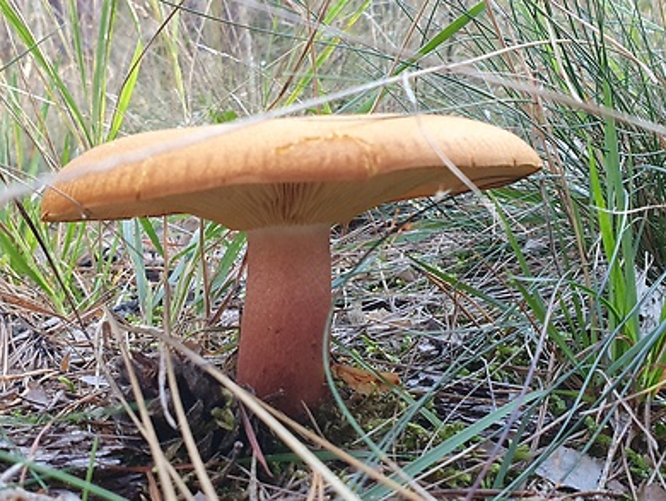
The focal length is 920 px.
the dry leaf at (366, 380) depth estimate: 22 cm
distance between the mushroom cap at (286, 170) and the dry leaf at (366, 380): 8 cm
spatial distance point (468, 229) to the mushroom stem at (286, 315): 10 cm
